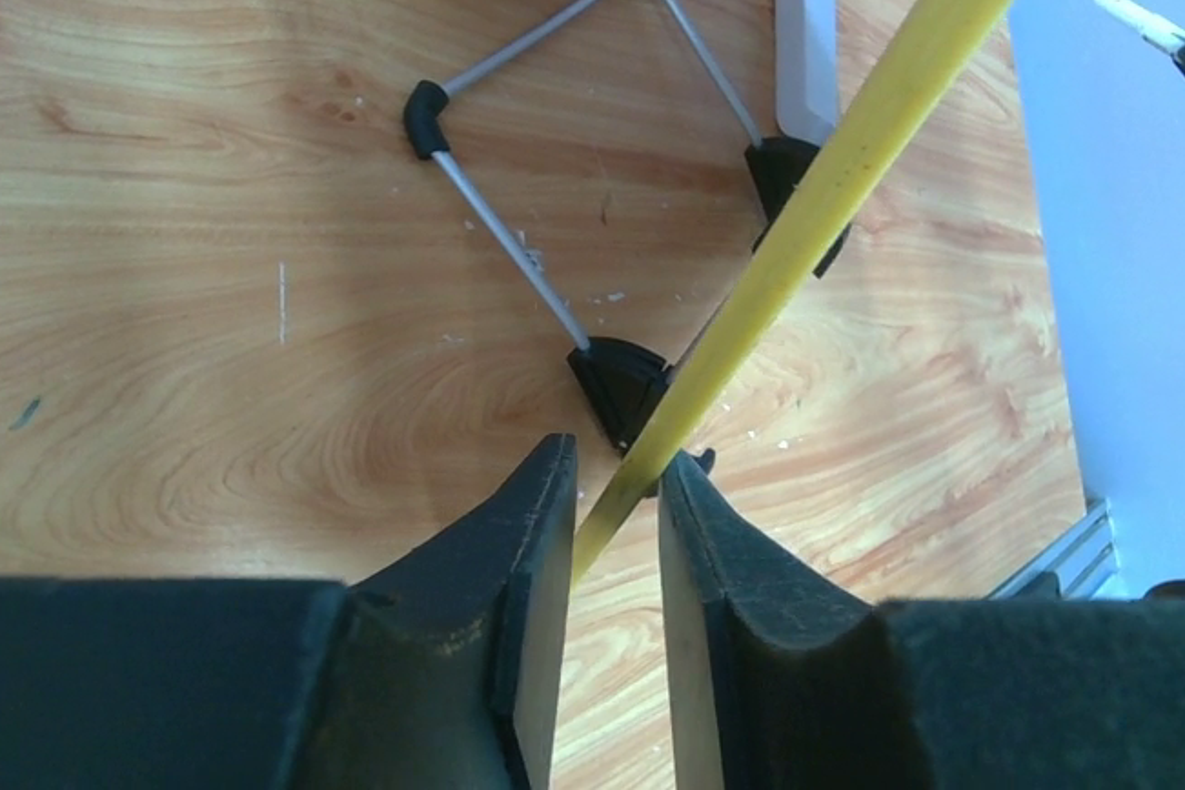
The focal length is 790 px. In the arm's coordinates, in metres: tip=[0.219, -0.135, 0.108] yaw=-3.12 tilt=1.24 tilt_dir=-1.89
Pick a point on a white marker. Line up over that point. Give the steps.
White marker: pixel (1156, 30)
Where the gripper would land: (356, 482)
Gap right in the image: about 0.253 m
Gap up in the image: about 0.197 m
Image right, in the arm's axes = (cos(yaw), sin(yaw)) = (cos(-3.12), sin(-3.12)) = (-1.000, -0.022)
Image up, in the arm's axes = (-sin(yaw), cos(yaw)) = (0.022, -1.000)
Move = gap right * image right + gap up * image up = 0.253 * (-1.000, -0.022) + 0.197 * (0.022, -1.000) = (-0.249, -0.203) m
Target = tip + move = (0.219, -0.135) + (-0.249, -0.203) = (-0.030, -0.338) m
Length of the move = sqrt((-0.249)^2 + (-0.203)^2) = 0.321 m
Lined up already (within 0.02 m)? 0.321 >= 0.02, so no
